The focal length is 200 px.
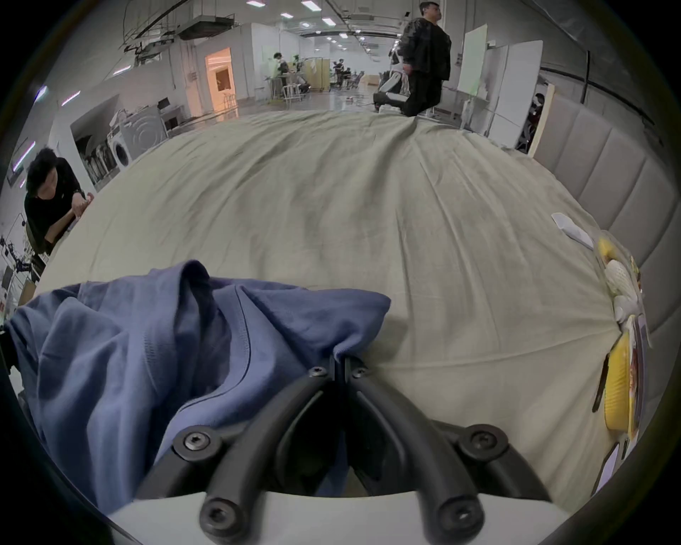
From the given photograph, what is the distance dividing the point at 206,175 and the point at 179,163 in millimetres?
203

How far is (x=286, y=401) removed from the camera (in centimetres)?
6.4

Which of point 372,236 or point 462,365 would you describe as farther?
point 372,236

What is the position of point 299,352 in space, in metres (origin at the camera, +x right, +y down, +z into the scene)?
(-0.024, 0.047, 0.111)

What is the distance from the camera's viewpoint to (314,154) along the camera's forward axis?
0.917 feet

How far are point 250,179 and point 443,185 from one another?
261mm

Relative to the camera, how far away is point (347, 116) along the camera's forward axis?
1.542 ft

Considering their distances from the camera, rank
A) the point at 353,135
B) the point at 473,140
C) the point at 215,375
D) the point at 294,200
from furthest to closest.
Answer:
the point at 473,140 → the point at 353,135 → the point at 294,200 → the point at 215,375

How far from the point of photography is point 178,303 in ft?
0.34

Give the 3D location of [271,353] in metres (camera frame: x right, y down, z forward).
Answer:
(-0.038, 0.044, 0.101)

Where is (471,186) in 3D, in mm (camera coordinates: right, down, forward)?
(198, -131, 245)

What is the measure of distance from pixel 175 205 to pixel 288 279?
23.1 cm

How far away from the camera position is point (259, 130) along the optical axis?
403 millimetres

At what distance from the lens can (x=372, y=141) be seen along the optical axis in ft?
1.06

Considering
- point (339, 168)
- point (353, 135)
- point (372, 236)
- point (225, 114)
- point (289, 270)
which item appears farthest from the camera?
point (225, 114)

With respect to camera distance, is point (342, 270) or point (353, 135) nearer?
point (342, 270)

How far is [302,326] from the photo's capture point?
11.4cm

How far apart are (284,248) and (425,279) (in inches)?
4.62

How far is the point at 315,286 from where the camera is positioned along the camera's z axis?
0.474 feet

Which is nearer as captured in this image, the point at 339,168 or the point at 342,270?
the point at 342,270

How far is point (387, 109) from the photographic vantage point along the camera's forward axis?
2253mm

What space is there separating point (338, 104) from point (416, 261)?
4.62 m

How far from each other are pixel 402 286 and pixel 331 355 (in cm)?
7.5
